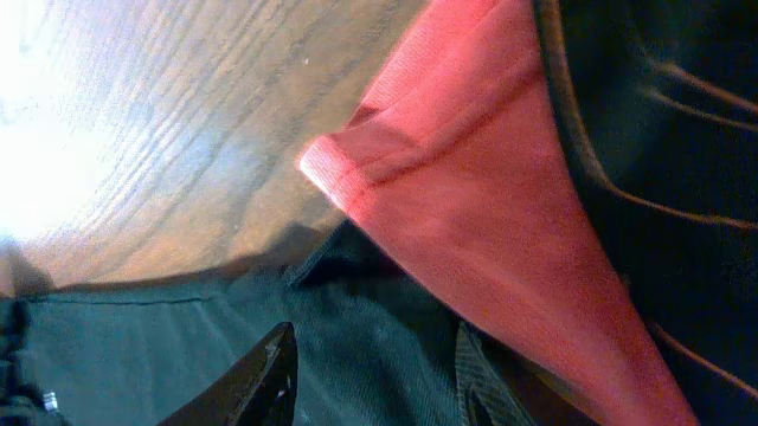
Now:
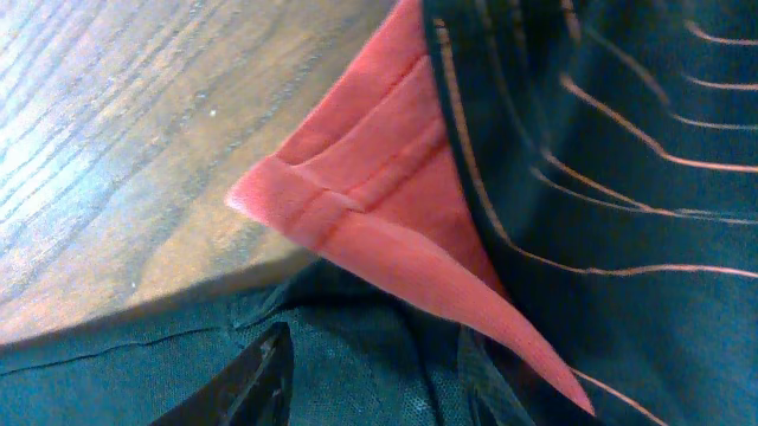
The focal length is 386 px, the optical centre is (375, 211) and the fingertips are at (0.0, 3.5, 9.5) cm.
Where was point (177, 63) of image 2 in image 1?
[278, 15]
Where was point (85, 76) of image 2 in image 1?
[208, 36]
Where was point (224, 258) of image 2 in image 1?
[311, 204]
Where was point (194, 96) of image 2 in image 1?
[291, 46]
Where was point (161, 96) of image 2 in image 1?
[264, 49]
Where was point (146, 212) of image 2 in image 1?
[248, 159]
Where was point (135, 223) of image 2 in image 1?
[240, 169]
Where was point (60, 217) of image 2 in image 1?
[187, 164]
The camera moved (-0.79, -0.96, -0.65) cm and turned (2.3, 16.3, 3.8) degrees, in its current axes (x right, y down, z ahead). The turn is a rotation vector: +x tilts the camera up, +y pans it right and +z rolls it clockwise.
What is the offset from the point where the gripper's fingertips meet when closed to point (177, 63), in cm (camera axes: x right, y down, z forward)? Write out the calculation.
Match in image 1: (278, 15)
Lens distortion: small
With the camera's turn undone = (278, 15) rotated by (-2.3, -16.3, -3.8) degrees = (138, 22)
Disparity in y = 22 - 63 = -41 px
Pixels from centre = 22 - 211 = -189 px
Depth = (focal length * move down - pixels from centre * move ahead) / disparity = (386 * (-0.96) - (-189) * (-0.65)) / (-41) = (-370.56 - 122.85) / (-41) = -493.41 / (-41) = 12.0 cm
Right of the camera = (x - centre x) * depth / focal length = (177 - 375) * 12.0 / 386 = -6.2 cm
Down from the camera = (y - centre y) * depth / focal length = (63 - 211) * 12.0 / 386 = -4.6 cm
Offset = (right, down, depth) - fingertips = (-6.2, -4.6, 12.0) - (0.0, 3.5, 9.5) = (-6.2, -8.1, 2.5) cm
Between the fingers? no
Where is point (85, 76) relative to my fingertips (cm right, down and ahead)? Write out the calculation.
Match in image 1: (208, 36)
Lens distortion: small
With the camera's turn undone = (208, 36) rotated by (-2.3, -16.3, -3.8) degrees = (46, 40)
Disparity in x = 46 - 85 = -39 px
Pixels from centre = 46 - 375 = -329 px
Depth = (focal length * move right - pixels from centre * move ahead) / disparity = (386 * (-0.79) - (-329) * (-0.65)) / (-39) = (-304.94 - 213.85) / (-39) = -518.79 / (-39) = 13.3 cm
Right of the camera = (x - centre x) * depth / focal length = (85 - 375) * 13.3 / 386 = -10.0 cm
Down from the camera = (y - centre y) * depth / focal length = (76 - 211) * 13.3 / 386 = -4.7 cm
Offset = (right, down, depth) - fingertips = (-10.0, -4.7, 13.3) - (0.0, 3.5, 9.5) = (-10.0, -8.2, 3.8) cm
Between the fingers? no
